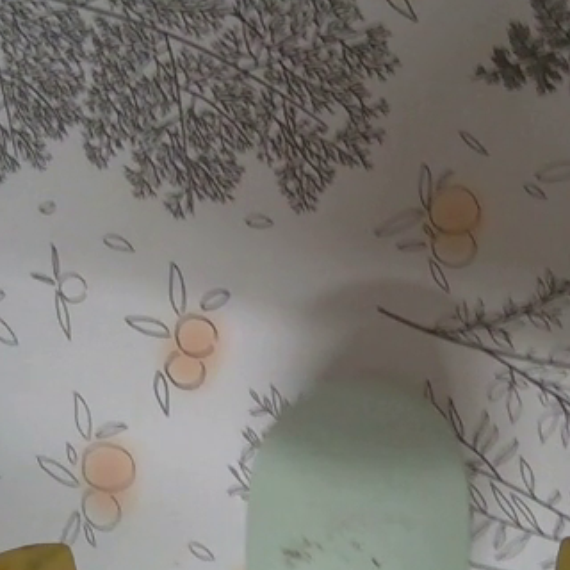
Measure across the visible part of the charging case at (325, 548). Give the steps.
Actual size ≈ 4.1 cm
Edges: (244, 548), (471, 548)
Size in pixels = 471 − 244 = 227 px
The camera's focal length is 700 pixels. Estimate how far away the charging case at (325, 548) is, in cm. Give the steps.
Distance from the camera = focal length × actual size ÷ size in pixels = 700 × 4.1 ÷ 227 = 12.6 cm
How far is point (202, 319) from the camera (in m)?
0.154
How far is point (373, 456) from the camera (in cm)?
12.3
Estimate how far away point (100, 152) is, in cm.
15.8
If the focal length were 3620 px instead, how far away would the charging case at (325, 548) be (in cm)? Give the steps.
Distance from the camera = focal length × actual size ÷ size in pixels = 3620 × 4.1 ÷ 227 = 65.4 cm
